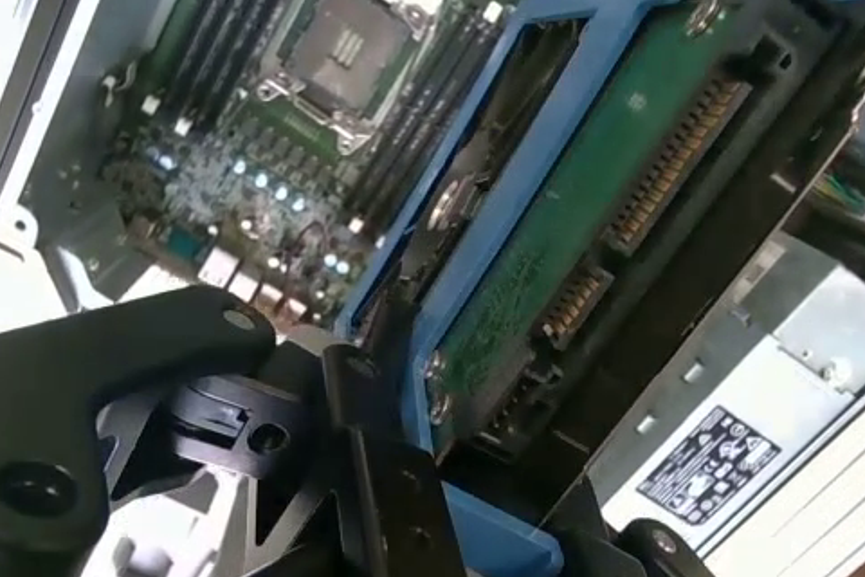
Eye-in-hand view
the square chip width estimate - 2 inches
